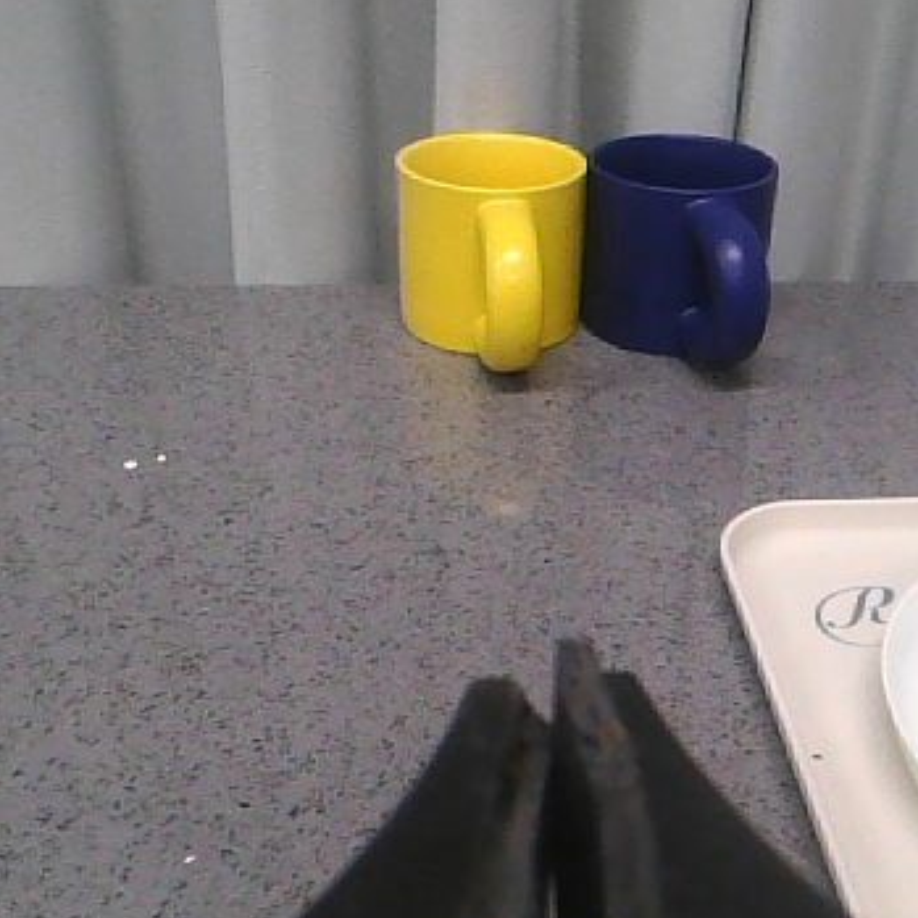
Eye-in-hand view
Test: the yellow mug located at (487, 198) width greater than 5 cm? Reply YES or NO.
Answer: YES
